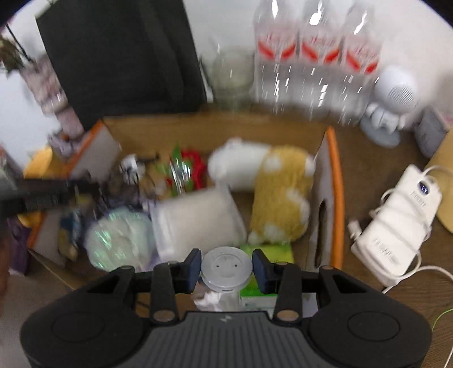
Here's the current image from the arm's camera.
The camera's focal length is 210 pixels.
Operator: will need to grip the plush toy at (280, 214), how wide is it
Roughly is fine.
Robot: approx. 52 mm
Operator: Guess how far the plush toy at (280, 214) is from the lens. Roughly is fine.
Robot: approx. 181 mm
